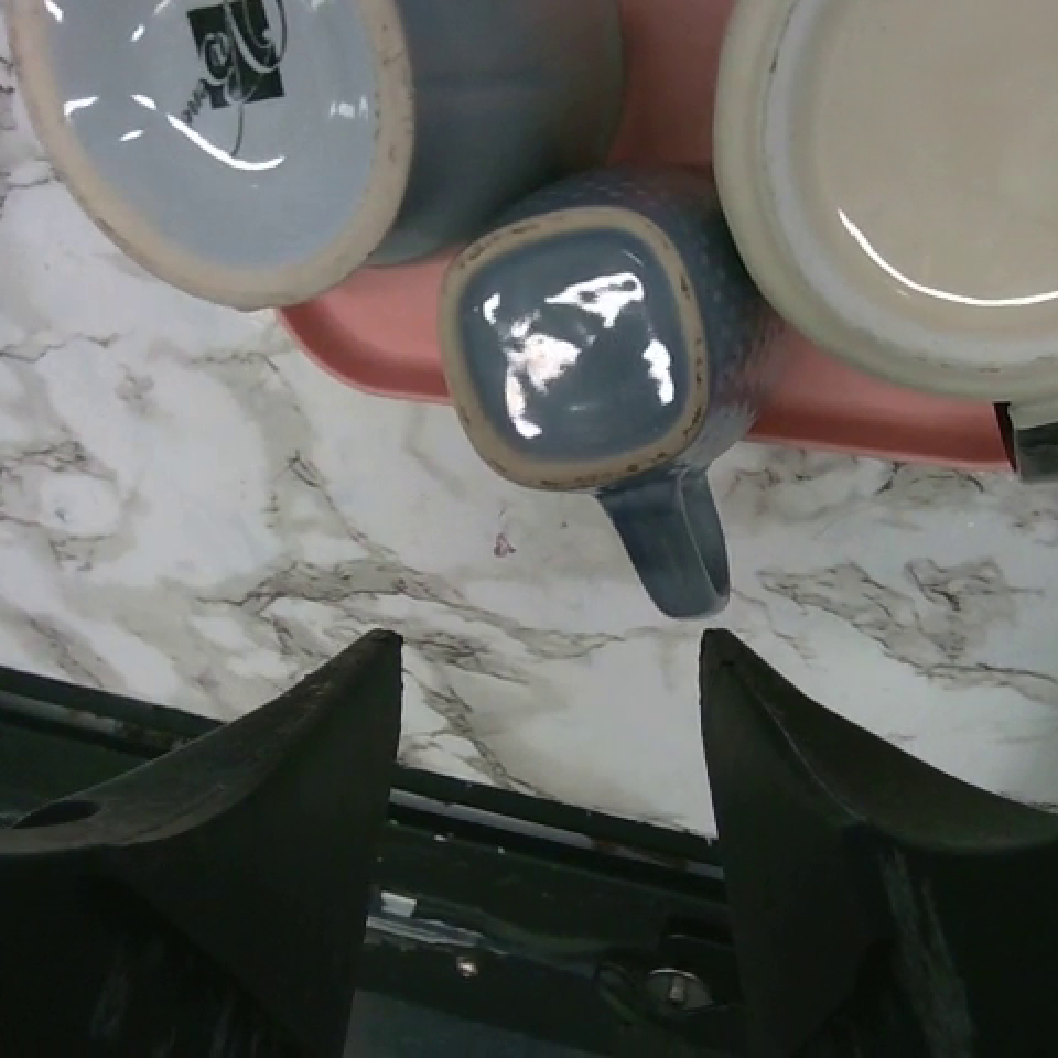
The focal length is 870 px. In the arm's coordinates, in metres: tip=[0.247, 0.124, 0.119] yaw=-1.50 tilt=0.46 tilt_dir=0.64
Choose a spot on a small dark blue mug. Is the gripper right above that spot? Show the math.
Small dark blue mug: at (578, 331)
Where the gripper would land: (660, 426)
Error right in the image ≈ 0.004 m
Error up in the image ≈ 0.052 m
Image right, in the arm's axes = (cos(yaw), sin(yaw)) = (cos(-1.50), sin(-1.50)) = (0.071, -0.997)
Image up, in the arm's axes = (-sin(yaw), cos(yaw)) = (0.997, 0.071)
Move = error right · image right + error up · image up = 0.004 · (0.071, -0.997) + 0.052 · (0.997, 0.071) = (0.052, 0.000) m
Goal = tip + move = (0.247, 0.124) + (0.052, 0.000) = (0.299, 0.124) m
Distance to move = √(0.052² + 0.000²) = 0.052 m
Lined up (within 0.02 m)? 0.052 ≥ 0.02, so no
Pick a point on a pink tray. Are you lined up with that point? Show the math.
Pink tray: at (887, 406)
Where the gripper would land: (660, 426)
Error right in the image ≈ 0.059 m
Error up in the image ≈ 0.011 m
Image right, in the arm's axes = (cos(yaw), sin(yaw)) = (cos(-1.50), sin(-1.50)) = (0.071, -0.997)
Image up, in the arm's axes = (-sin(yaw), cos(yaw)) = (0.997, 0.071)
Move = error right · image right + error up · image up = 0.059 · (0.071, -0.997) + 0.011 · (0.997, 0.071) = (0.015, -0.058) m
Goal = tip + move = (0.247, 0.124) + (0.015, -0.058) = (0.262, 0.066) m
Distance to move = √(0.015² + (-0.058)²) = 0.060 m
Lined up (within 0.02 m)? 0.060 ≥ 0.02, so no
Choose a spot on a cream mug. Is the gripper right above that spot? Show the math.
Cream mug: at (975, 179)
Where the gripper would land: (660, 426)
Error right in the image ≈ 0.057 m
Error up in the image ≈ 0.074 m
Image right, in the arm's axes = (cos(yaw), sin(yaw)) = (cos(-1.50), sin(-1.50)) = (0.071, -0.997)
Image up, in the arm's axes = (-sin(yaw), cos(yaw)) = (0.997, 0.071)
Move = error right · image right + error up · image up = 0.057 · (0.071, -0.997) + 0.074 · (0.997, 0.071) = (0.078, -0.052) m
Goal = tip + move = (0.247, 0.124) + (0.078, -0.052) = (0.325, 0.072) m
Distance to move = √(0.078² + (-0.052)²) = 0.094 m
Lined up (within 0.02 m)? 0.094 ≥ 0.02, so no
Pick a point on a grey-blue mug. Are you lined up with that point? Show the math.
Grey-blue mug: at (228, 113)
Where the gripper would land: (660, 426)
Error right in the image ≈ -0.053 m
Error up in the image ≈ 0.082 m
Image right, in the arm's axes = (cos(yaw), sin(yaw)) = (cos(-1.50), sin(-1.50)) = (0.071, -0.997)
Image up, in the arm's axes = (-sin(yaw), cos(yaw)) = (0.997, 0.071)
Move = error right · image right + error up · image up = -0.053 · (0.071, -0.997) + 0.082 · (0.997, 0.071) = (0.078, 0.059) m
Goal = tip + move = (0.247, 0.124) + (0.078, 0.059) = (0.325, 0.183) m
Distance to move = √(0.078² + 0.059²) = 0.098 m
Lined up (within 0.02 m)? 0.098 ≥ 0.02, so no
